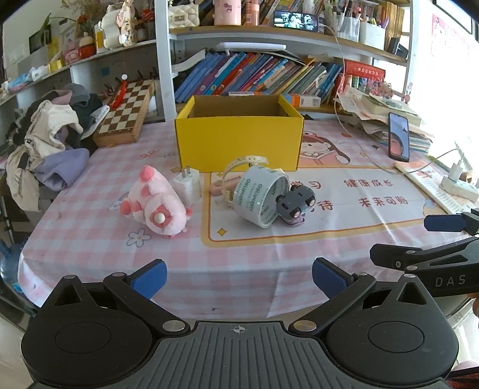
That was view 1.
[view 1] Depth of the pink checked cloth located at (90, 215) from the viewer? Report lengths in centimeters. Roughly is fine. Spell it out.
thirty-four centimetres
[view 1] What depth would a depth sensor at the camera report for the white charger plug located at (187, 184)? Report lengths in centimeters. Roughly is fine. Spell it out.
thirty-four centimetres
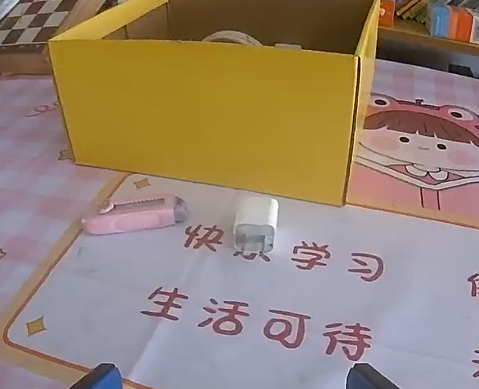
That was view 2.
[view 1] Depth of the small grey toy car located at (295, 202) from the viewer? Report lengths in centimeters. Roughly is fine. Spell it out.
thirty-one centimetres
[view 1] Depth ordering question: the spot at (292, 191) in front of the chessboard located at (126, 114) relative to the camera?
yes
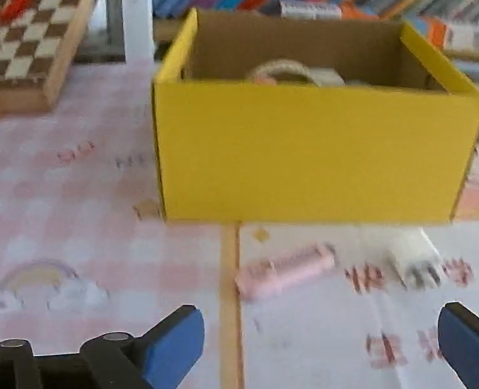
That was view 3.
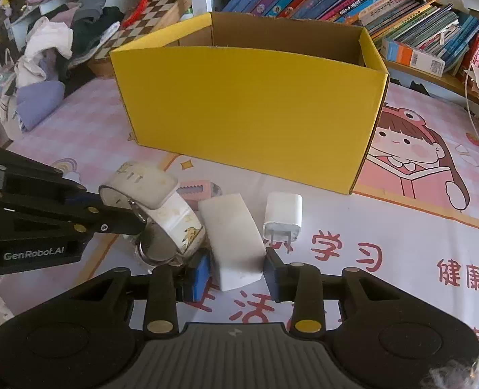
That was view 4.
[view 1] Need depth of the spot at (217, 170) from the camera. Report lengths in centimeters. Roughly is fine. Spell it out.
forty-five centimetres
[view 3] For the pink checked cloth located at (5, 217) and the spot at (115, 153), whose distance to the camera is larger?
the spot at (115, 153)
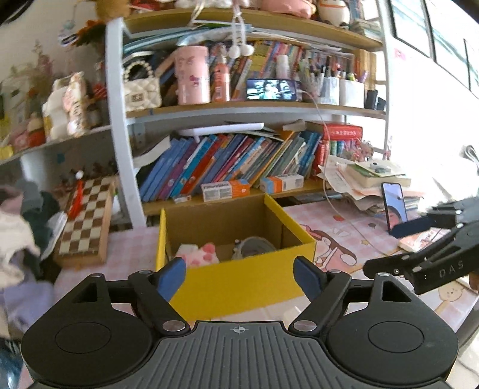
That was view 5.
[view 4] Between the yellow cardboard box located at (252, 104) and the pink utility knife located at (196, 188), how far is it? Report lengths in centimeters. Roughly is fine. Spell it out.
eight centimetres
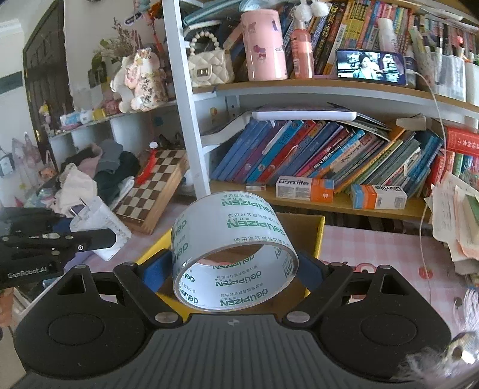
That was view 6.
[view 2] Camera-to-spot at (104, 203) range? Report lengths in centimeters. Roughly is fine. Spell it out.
thirty-four centimetres
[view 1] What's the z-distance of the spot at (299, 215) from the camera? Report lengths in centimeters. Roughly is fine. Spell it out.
thirty-one centimetres
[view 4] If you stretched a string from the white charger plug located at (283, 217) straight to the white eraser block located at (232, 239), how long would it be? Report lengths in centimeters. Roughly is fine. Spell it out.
six centimetres
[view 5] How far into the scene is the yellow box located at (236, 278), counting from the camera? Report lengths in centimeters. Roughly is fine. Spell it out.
thirty centimetres
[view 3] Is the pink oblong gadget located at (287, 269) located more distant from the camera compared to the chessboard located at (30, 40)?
no
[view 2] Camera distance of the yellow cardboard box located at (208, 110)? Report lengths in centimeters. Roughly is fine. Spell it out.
thirty-four centimetres
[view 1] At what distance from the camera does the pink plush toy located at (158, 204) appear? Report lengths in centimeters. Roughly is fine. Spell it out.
twenty-eight centimetres
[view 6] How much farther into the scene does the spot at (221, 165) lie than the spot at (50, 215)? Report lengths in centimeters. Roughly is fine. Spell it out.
forty-eight centimetres
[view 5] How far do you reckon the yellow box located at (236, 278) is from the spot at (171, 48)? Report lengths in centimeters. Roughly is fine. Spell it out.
sixty centimetres
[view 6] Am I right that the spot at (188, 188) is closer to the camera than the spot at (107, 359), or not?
no
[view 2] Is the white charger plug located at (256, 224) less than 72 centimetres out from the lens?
yes
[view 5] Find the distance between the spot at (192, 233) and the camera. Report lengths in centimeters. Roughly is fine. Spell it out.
forty-nine centimetres
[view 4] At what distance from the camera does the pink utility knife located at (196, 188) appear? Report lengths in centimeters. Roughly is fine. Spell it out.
twenty-one centimetres
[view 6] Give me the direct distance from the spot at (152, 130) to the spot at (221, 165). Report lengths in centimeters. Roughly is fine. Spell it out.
forty-seven centimetres
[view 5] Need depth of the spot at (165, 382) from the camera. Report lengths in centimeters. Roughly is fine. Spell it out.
four centimetres
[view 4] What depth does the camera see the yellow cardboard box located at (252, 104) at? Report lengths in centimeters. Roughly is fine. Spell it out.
eighteen centimetres
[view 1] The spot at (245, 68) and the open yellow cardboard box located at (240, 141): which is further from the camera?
the spot at (245, 68)
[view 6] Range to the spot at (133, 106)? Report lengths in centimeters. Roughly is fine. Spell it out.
fifty centimetres
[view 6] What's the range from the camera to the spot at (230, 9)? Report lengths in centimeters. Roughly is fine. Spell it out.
thirty-seven centimetres
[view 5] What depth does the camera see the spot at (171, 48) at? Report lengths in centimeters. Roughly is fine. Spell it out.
forty-nine centimetres
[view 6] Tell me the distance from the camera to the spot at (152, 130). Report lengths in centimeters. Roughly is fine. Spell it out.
ninety-three centimetres
